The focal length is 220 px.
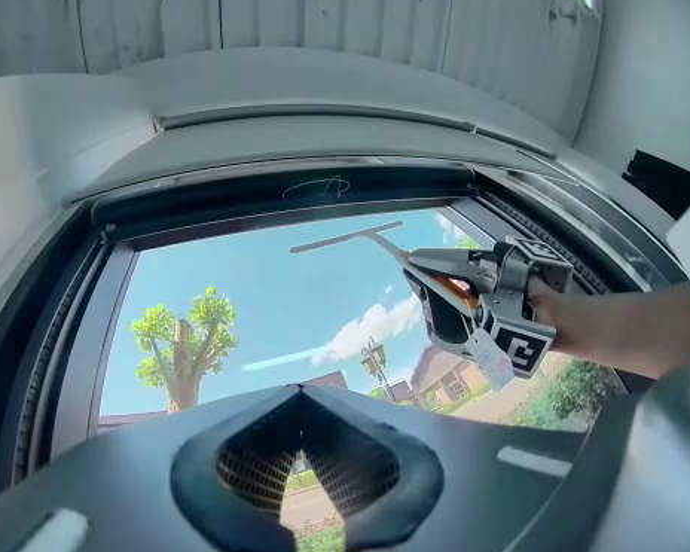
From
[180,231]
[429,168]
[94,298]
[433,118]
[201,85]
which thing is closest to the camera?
[94,298]

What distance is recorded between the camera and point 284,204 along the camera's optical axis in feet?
1.079

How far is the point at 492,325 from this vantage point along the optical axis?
0.184 m

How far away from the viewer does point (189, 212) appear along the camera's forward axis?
0.894 feet

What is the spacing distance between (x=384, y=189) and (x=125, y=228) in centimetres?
43.6

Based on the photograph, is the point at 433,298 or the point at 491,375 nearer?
the point at 491,375

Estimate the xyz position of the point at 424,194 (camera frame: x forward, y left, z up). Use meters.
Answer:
(0.444, -0.164, 0.164)

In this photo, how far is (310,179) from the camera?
1.123 feet

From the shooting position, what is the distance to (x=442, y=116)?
114.7 cm

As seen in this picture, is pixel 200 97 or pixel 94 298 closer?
pixel 94 298

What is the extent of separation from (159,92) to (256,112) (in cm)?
40.7

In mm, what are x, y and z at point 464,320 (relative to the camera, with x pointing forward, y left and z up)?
(232, -128, -47)

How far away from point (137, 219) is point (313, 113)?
2.887 feet

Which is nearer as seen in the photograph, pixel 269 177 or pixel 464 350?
pixel 464 350

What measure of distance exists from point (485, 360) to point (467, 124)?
1617 mm

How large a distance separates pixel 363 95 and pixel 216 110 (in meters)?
0.676

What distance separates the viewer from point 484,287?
9.01 inches

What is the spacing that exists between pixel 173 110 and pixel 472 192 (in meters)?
1.043

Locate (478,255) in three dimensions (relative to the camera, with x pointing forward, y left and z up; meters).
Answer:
(0.240, -0.148, 0.023)

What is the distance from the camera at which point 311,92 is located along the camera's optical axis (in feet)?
2.679

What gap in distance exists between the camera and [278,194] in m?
0.326

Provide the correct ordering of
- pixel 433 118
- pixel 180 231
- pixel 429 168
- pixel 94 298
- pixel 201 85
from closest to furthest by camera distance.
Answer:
pixel 94 298
pixel 180 231
pixel 429 168
pixel 201 85
pixel 433 118

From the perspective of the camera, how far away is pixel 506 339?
0.582ft
